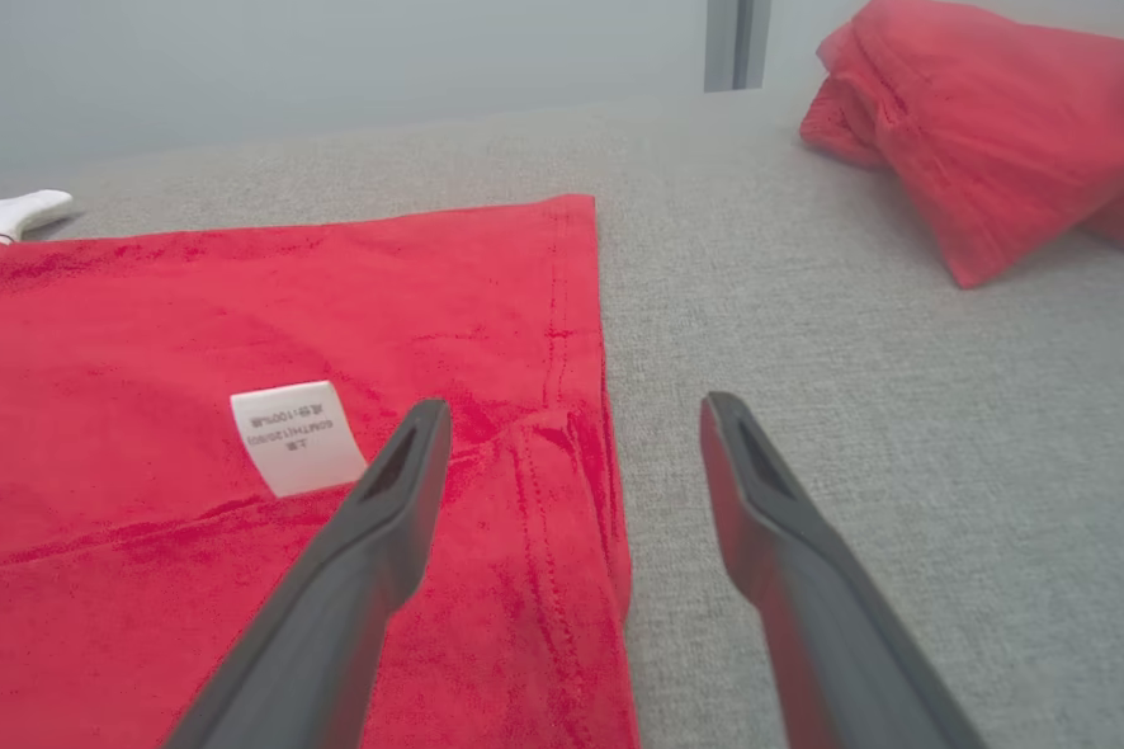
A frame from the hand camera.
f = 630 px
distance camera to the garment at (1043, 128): 20.9 cm
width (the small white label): 2.5 cm
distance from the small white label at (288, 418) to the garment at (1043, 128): 25.4 cm
